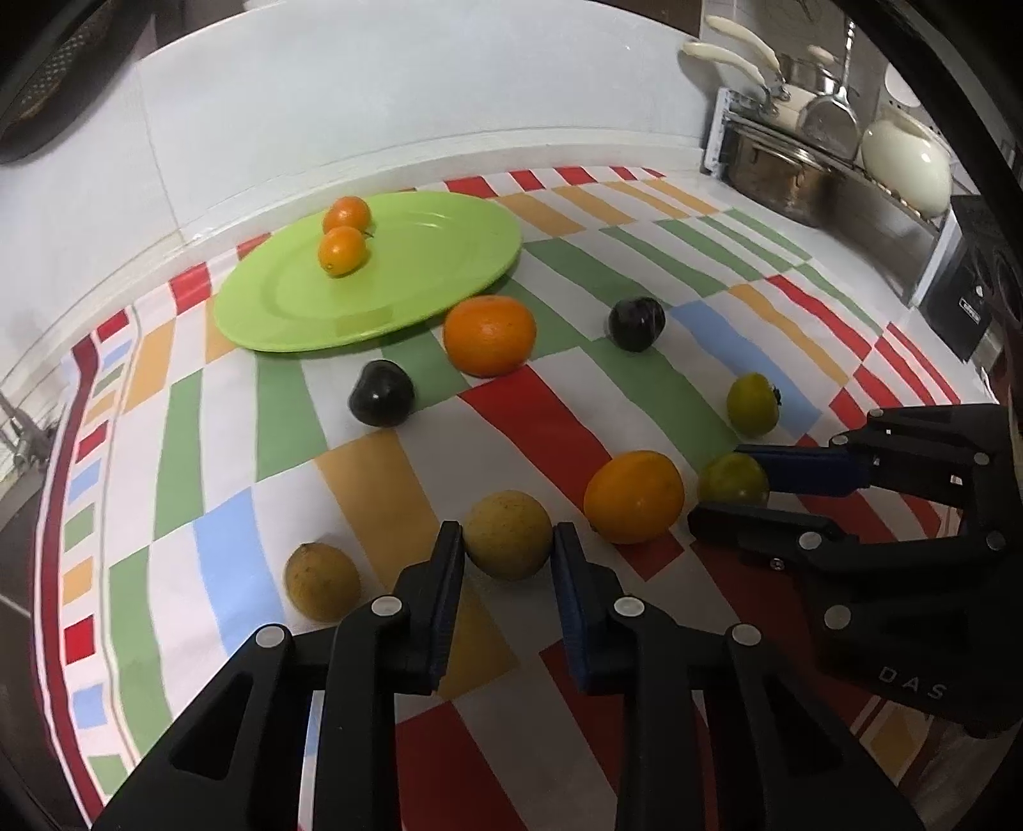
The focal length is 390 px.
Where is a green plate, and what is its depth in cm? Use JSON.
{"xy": [438, 249], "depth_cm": 25.1}
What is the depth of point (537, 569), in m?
0.116
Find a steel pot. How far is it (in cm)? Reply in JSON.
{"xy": [768, 169], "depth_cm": 37.2}
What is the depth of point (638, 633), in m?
0.069
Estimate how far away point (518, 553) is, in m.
0.110
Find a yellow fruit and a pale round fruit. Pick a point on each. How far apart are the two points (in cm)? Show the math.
Yellow fruit: pixel (633, 497), depth ≈ 11.8 cm
Pale round fruit: pixel (506, 529), depth ≈ 11.0 cm
Offset in the image plane ≈ 4.1 cm
Depth offset = 11.8 - 11.0 = 0.8 cm
Distance = sqrt(offset in the image plane^2 + depth offset^2) = sqrt(4.1^2 + 0.8^2) = 4.2 cm
